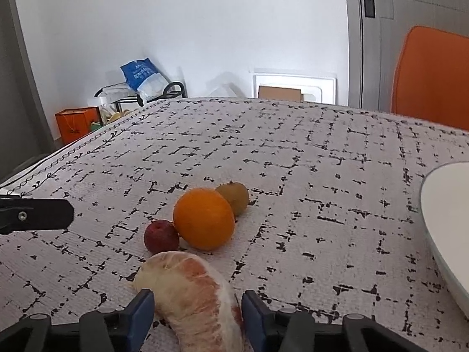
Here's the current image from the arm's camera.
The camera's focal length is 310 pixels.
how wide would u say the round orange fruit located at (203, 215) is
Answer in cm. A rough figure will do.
Somewhere near 4 cm.
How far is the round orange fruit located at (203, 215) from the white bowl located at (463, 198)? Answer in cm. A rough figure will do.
About 21 cm apart.
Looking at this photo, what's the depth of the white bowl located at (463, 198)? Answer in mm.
That's 178 mm.
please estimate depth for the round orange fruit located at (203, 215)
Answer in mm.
About 197 mm from the camera.
